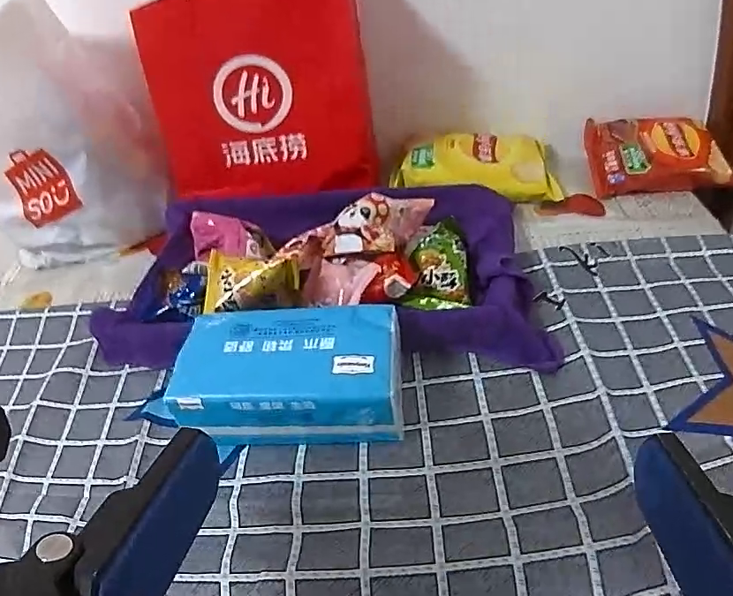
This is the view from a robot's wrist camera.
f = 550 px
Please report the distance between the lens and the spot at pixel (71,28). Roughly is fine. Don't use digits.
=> fifty-five centimetres
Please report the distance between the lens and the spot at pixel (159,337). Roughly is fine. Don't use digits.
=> forty-three centimetres
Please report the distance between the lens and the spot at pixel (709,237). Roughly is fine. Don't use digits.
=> forty-seven centimetres
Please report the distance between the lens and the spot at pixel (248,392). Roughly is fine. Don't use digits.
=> thirty-four centimetres
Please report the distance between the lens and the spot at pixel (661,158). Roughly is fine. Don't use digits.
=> fifty-six centimetres
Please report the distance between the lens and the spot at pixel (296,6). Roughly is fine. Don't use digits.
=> forty-six centimetres
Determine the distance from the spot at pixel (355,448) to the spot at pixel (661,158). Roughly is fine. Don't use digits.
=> forty-nine centimetres
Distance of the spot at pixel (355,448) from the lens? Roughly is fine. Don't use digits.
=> thirty-six centimetres
